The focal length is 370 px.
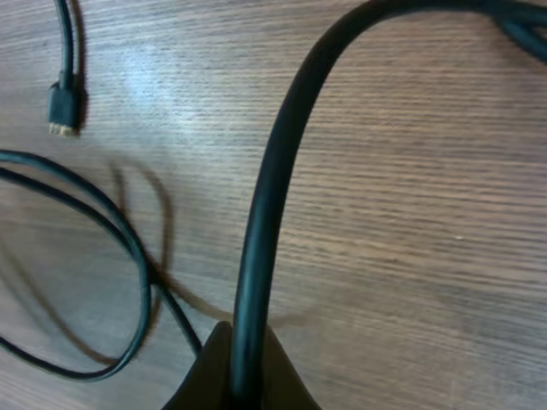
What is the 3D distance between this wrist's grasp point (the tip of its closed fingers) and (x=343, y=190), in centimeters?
8.7

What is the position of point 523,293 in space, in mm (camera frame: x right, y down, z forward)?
(96, 34, 149)

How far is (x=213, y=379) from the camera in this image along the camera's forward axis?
0.207ft

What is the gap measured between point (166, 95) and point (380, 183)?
0.109 m

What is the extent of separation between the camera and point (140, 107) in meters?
0.185

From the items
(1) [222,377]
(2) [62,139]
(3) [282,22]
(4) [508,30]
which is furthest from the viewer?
(2) [62,139]

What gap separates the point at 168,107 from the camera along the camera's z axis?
180 mm

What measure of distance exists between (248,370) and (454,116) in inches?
4.90

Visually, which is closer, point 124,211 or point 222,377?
point 222,377

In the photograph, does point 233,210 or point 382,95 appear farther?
point 233,210

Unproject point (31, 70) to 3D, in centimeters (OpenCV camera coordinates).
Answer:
(-14.0, -7.8, 20.2)

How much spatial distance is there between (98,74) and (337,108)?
12.7 centimetres

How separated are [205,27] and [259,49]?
1.13 inches

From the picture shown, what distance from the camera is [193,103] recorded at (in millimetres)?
175

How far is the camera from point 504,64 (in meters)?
0.137

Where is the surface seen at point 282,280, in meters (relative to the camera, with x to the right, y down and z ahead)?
(0.004, 0.036, 0.179)

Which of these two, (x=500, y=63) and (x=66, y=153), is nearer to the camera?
(x=500, y=63)

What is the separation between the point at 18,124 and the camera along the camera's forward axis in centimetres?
21.2

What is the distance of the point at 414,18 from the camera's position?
143mm

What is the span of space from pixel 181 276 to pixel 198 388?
0.141 metres

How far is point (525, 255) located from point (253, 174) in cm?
11.3

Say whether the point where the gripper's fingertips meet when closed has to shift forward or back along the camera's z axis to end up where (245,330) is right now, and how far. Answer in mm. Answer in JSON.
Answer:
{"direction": "back", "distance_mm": 27}

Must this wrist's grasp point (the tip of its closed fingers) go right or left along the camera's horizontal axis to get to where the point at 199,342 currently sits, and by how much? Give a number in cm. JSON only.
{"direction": "left", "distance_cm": 3.3}

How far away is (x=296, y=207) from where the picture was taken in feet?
0.557

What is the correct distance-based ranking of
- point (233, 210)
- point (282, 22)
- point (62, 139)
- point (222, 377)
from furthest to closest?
point (62, 139), point (233, 210), point (282, 22), point (222, 377)

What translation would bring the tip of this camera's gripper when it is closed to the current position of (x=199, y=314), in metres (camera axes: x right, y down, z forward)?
(-0.032, 0.025, 0.102)

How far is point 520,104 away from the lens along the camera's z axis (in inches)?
5.44
